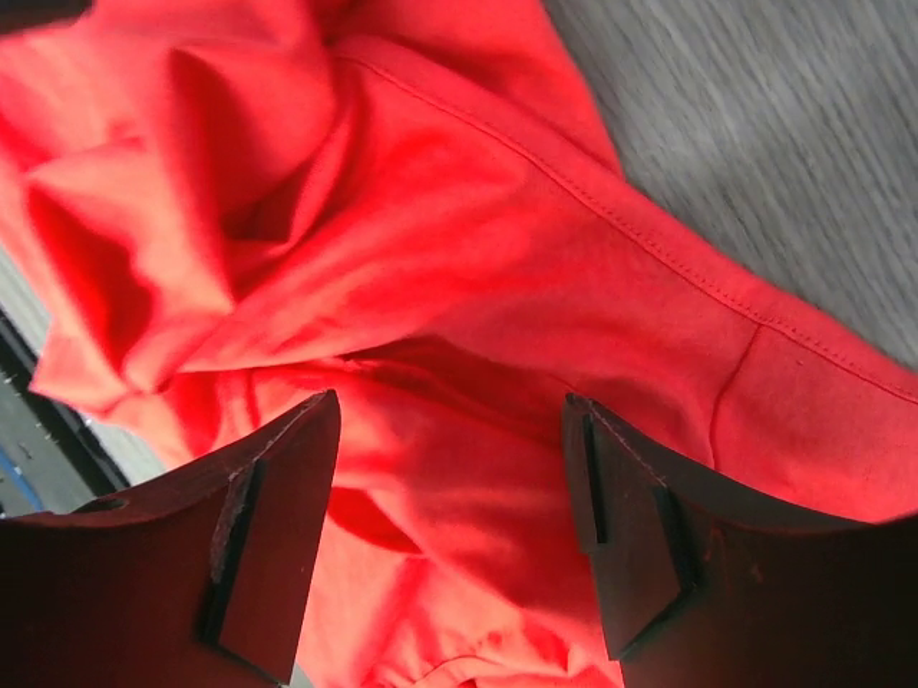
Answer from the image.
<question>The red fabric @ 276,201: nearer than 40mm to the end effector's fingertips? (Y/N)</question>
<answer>N</answer>
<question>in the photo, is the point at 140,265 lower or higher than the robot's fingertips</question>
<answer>higher</answer>
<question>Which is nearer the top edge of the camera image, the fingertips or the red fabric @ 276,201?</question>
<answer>the red fabric @ 276,201</answer>
